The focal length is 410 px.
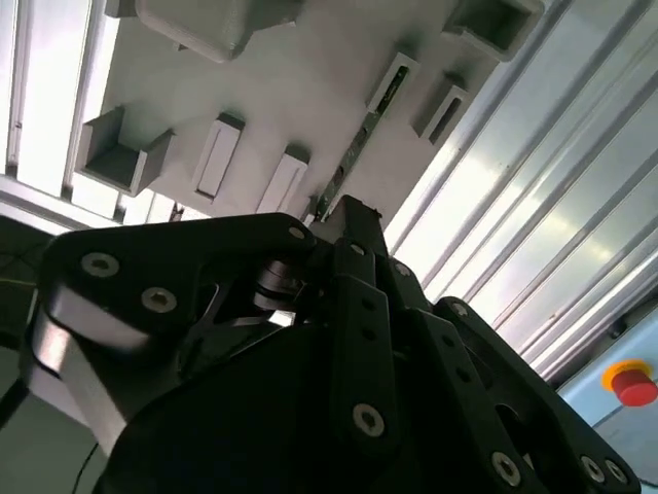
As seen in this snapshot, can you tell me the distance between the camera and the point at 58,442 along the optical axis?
55.09 inches

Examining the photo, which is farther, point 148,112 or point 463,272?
point 463,272

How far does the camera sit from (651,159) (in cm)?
27.2

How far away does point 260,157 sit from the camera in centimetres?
27.4

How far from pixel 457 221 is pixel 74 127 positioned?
0.913 feet

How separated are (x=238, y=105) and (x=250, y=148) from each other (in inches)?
1.12

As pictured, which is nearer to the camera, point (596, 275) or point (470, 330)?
point (470, 330)

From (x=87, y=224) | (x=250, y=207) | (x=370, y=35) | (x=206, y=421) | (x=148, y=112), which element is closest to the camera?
(x=206, y=421)

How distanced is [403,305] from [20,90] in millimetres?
297

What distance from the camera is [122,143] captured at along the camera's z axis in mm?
273

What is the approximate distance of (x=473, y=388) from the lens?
0.08 m

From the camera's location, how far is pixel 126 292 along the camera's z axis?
7.2 centimetres

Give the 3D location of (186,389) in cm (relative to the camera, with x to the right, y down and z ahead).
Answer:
(-2.3, 2.3, 6.5)

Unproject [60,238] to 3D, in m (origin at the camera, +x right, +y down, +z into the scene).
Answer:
(-0.050, -0.001, 0.075)

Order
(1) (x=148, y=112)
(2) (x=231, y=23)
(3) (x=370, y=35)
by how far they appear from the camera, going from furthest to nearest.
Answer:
(1) (x=148, y=112) → (3) (x=370, y=35) → (2) (x=231, y=23)

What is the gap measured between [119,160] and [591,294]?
37.1 centimetres

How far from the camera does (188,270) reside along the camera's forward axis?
0.08 metres

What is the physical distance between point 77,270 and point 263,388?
0.04 meters

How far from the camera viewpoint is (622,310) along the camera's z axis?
0.34 metres

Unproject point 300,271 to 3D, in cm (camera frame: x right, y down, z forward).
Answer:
(-0.7, 0.8, 11.4)

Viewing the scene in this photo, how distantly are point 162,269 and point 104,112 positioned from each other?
0.764 ft

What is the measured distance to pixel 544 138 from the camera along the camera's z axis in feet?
0.88

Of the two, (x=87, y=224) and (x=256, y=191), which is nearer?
(x=256, y=191)
